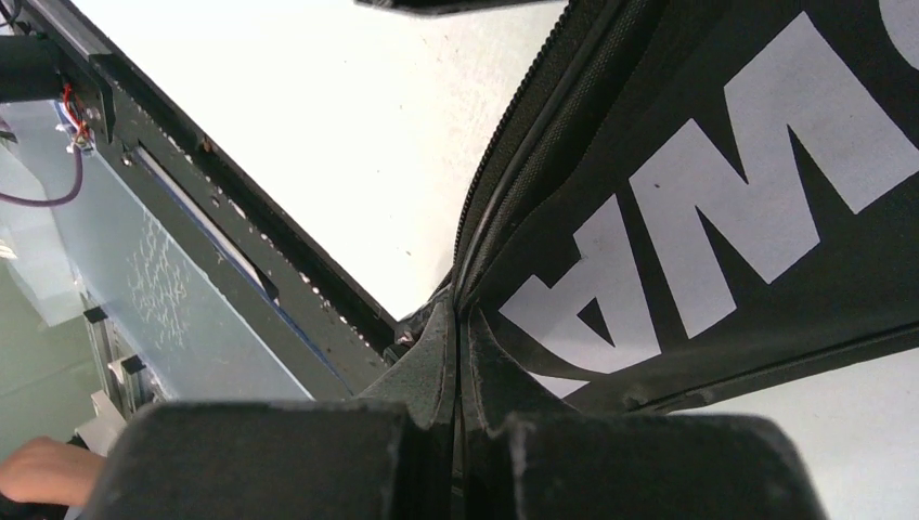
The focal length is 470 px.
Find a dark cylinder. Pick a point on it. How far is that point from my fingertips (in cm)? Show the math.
Where the fingertips would meet: pixel (458, 313), depth ≈ 14.9 cm
Dark cylinder: pixel (29, 80), depth ≈ 46.6 cm
Forward = object depth − fingertip depth = 46.6 − 14.9 = 31.7 cm
Right of the fingertips ≈ -43.5 cm
Down from the fingertips ≈ -19.8 cm
Straight-line distance = √(forward² + right² + down²) = √(31.7² + (-43.5)² + (-19.8)²) = 57.4 cm
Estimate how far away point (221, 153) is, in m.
0.39
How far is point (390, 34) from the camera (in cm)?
23.5
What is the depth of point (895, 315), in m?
0.16
